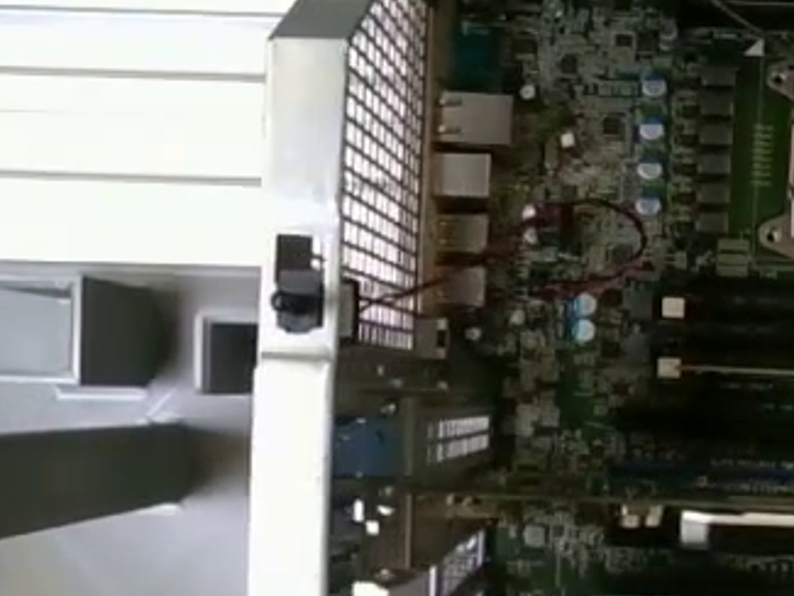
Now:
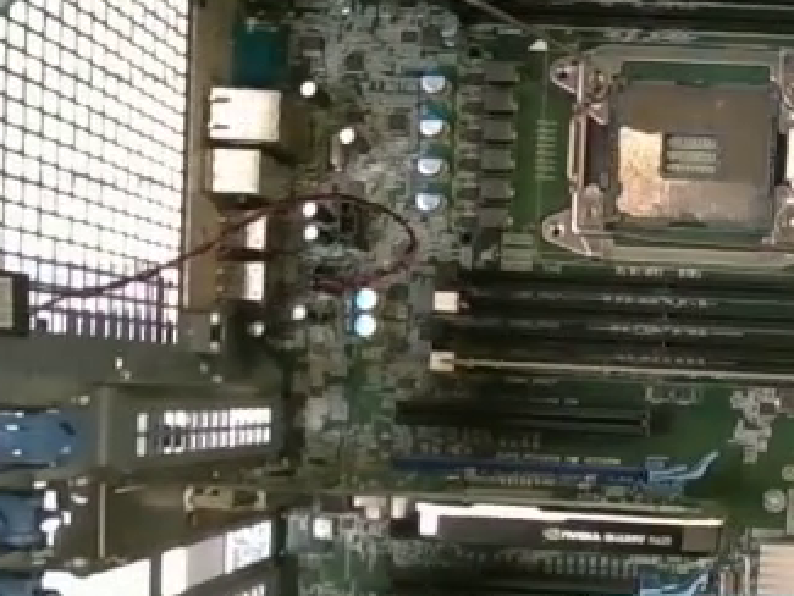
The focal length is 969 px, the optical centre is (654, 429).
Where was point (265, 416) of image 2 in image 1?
[485, 423]
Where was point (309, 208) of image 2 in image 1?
[527, 212]
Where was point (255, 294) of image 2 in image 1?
[478, 299]
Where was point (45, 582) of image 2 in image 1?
[354, 594]
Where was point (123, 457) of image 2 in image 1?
[418, 467]
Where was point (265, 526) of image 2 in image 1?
[480, 534]
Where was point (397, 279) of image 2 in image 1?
[611, 284]
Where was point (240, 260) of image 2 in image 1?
[459, 264]
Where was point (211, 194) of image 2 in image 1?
[439, 198]
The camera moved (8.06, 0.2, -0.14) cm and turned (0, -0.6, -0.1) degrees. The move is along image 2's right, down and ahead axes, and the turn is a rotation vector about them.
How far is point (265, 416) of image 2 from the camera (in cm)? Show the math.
In image 1: (485, 423)
Lens distortion: small
With the camera's turn undone = (485, 423) rotated by (0, 0.6, 0.1) degrees = (495, 423)
Disparity in x = 495 - 265 = 230 px
Pixels from centre = 495 - 654 = -159 px
Depth = (focal length · move right - pixels from centre · move ahead) / disparity = (969 · 8.06 - (-159) · (-0.14)) / 230 = (7810.14 - 22.26) / 230 = 7787.88 / 230 = 33.9 cm
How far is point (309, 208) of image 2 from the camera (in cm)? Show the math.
In image 1: (527, 212)
Lens distortion: small
With the camera's turn undone = (527, 212) rotated by (0, 0.6, 0.1) degrees = (538, 212)
Disparity in x = 538 - 309 = 229 px
Pixels from centre = 538 - 654 = -116 px
Depth = (focal length · move right - pixels from centre · move ahead) / disparity = (969 · 8.06 - (-116) · (-0.14)) / 229 = (7810.14 - 16.24) / 229 = 7793.9 / 229 = 34.0 cm
